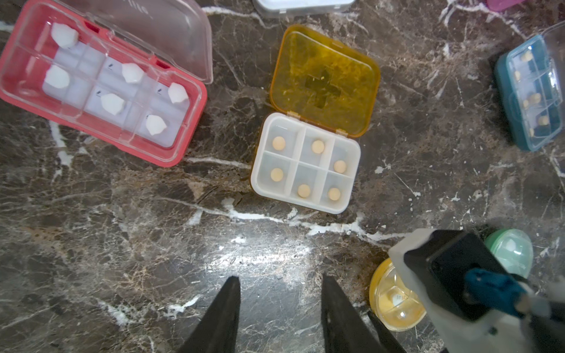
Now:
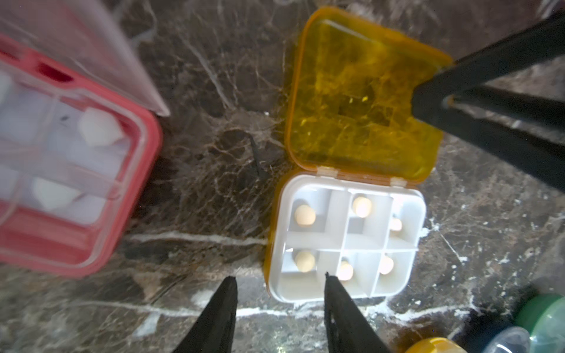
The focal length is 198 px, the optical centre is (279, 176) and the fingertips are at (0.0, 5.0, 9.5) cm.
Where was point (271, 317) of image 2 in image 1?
[272, 223]
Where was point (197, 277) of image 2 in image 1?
[224, 188]
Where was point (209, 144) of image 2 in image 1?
[230, 105]
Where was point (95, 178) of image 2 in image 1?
[173, 120]
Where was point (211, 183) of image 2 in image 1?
[231, 129]
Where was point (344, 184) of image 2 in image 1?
[303, 124]
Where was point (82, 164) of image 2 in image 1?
[166, 113]
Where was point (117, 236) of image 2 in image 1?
[184, 149]
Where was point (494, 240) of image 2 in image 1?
[442, 180]
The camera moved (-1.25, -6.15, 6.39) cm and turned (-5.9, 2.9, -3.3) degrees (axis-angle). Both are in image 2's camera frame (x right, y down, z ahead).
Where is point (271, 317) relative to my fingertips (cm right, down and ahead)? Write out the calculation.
Match in image 1: (272, 223)
Lens distortion: small
With the camera's turn undone = (272, 223) rotated by (5.9, -2.9, 3.3) degrees = (260, 201)
Shift in y = 201 - 317 = -116 px
Pixels from centre = 201 - 176 = 25 px
Depth = (focal length * move down - pixels from centre * move ahead) / shift = (198 * (-6.15) - 25 * 6.39) / (-116) = (-1217.7 - 159.75) / (-116) = -1377.45 / (-116) = 11.9 cm
Right of the camera ~ -0.5 cm
Down from the camera ~ 7.9 cm
Offset = (right, down, depth) - fingertips = (-0.5, 7.9, 11.9) - (0.0, 5.0, 9.5) = (-0.5, 2.9, 2.4) cm
Would the fingertips close on that exact spot? no
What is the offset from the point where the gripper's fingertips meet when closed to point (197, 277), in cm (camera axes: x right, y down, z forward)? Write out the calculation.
Match in image 1: (224, 188)
Lens distortion: small
With the camera's turn undone = (224, 188) rotated by (5.9, -2.9, 3.3) degrees = (213, 164)
Shift in y = 164 - 277 = -113 px
Pixels from centre = 164 - 176 = -12 px
Depth = (focal length * move down - pixels from centre * move ahead) / shift = (198 * (-6.15) - (-12) * 6.39) / (-113) = (-1217.7 - (-76.68)) / (-113) = -1141.02 / (-113) = 10.1 cm
Right of the camera ~ -4.2 cm
Down from the camera ~ 4.8 cm
Offset = (right, down, depth) - fingertips = (-4.2, 4.8, 10.1) - (0.0, 5.0, 9.5) = (-4.2, -0.2, 0.6) cm
Would the fingertips close on that exact spot? maybe
